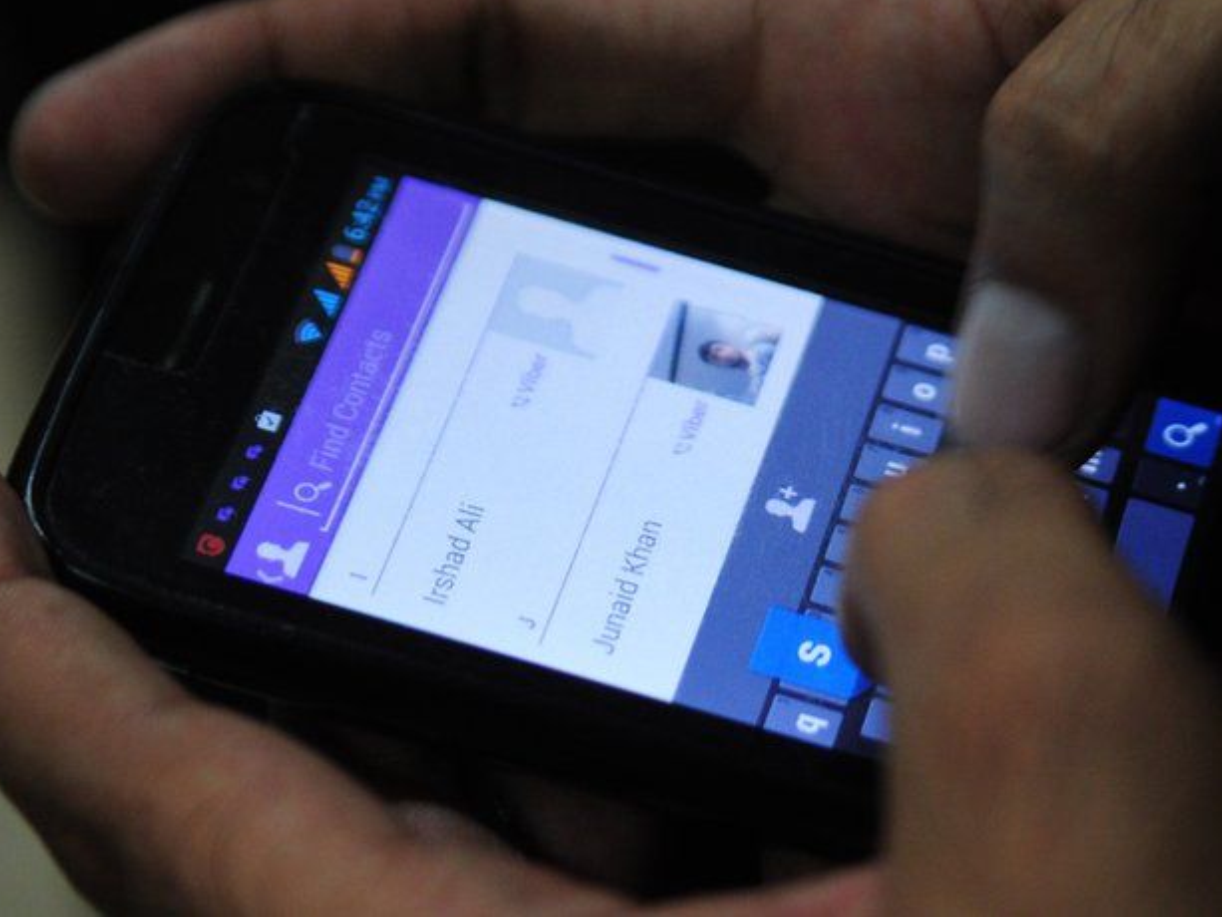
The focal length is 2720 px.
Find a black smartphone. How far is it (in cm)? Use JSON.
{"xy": [642, 475], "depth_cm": 22.3}
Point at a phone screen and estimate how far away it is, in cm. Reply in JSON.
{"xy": [612, 457], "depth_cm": 22.4}
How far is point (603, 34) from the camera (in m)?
0.25
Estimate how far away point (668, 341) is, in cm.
22.9
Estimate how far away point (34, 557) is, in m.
0.21
